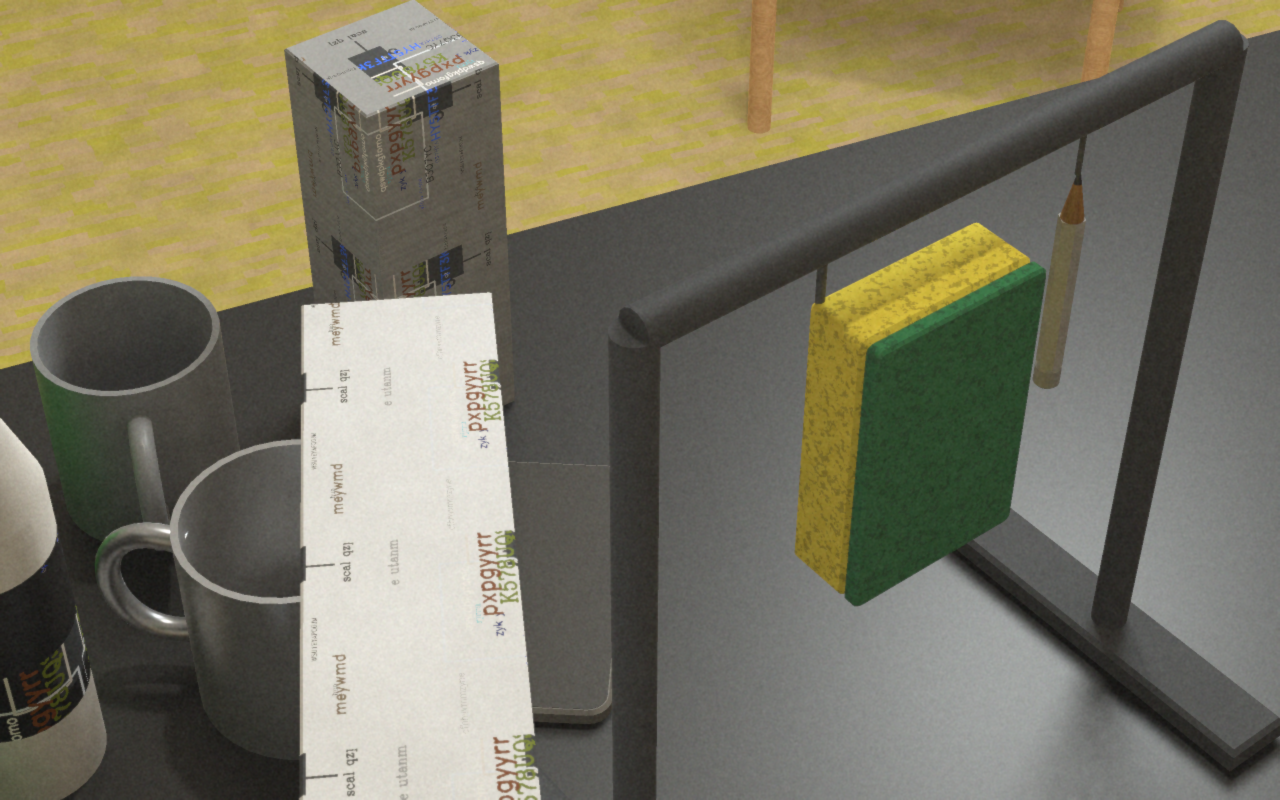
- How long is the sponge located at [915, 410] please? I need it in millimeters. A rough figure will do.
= 117
